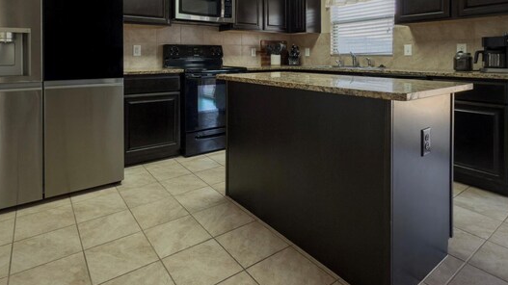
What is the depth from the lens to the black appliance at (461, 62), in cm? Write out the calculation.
Opposite edges: (461, 50), (461, 71)
Physical span parallel to the image plane ≈ 18.6 cm
Span in pixels = 71 − 50 = 21 px
Focal length ≈ 330 px
Distance from the camera = focal length × physical span ÷ span in pixels = 330 × 18.6 ÷ 21 = 292.3 cm
